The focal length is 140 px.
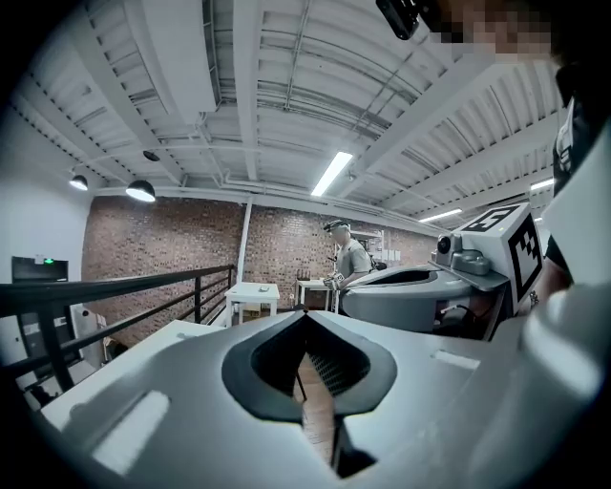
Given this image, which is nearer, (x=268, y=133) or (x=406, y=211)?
(x=268, y=133)

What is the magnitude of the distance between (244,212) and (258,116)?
199.5 centimetres

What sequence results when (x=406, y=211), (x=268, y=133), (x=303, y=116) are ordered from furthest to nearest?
(x=406, y=211), (x=268, y=133), (x=303, y=116)

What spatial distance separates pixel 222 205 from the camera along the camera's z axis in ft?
9.687

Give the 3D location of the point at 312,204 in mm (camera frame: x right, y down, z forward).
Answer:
(157, -878, 3430)

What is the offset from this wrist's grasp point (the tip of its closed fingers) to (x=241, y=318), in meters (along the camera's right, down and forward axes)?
(-1.044, 1.183, 1.914)

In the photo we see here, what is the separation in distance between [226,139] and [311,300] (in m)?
3.538

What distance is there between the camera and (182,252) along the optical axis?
259.4 cm

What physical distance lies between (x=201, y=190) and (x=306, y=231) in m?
2.582

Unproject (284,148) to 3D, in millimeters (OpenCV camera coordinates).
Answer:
(-353, -1544, 2153)

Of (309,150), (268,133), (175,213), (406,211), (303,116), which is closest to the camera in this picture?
(303,116)

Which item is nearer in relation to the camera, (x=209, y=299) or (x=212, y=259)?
(x=209, y=299)

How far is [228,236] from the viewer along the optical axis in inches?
114.69

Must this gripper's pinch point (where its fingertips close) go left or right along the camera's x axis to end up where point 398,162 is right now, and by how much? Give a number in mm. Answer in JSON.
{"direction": "right", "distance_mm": 1626}

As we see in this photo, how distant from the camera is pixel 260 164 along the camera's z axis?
259.6 cm

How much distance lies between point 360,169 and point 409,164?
945 mm

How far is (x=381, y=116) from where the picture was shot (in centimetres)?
135.2

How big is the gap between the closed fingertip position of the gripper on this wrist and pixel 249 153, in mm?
2448

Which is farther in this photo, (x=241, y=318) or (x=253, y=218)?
(x=253, y=218)

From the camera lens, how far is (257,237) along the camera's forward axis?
304.5cm

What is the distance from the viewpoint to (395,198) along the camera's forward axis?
3273 millimetres

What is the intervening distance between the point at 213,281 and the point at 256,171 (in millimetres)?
2397

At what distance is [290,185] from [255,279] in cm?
233.6

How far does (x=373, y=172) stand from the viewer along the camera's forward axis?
7.063 ft

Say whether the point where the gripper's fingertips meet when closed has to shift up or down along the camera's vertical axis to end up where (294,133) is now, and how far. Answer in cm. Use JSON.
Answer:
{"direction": "up", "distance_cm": 164.2}

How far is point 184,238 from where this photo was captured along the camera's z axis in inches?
104.05

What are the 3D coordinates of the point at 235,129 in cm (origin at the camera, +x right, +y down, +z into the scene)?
(-105.7, -167.0, 170.9)
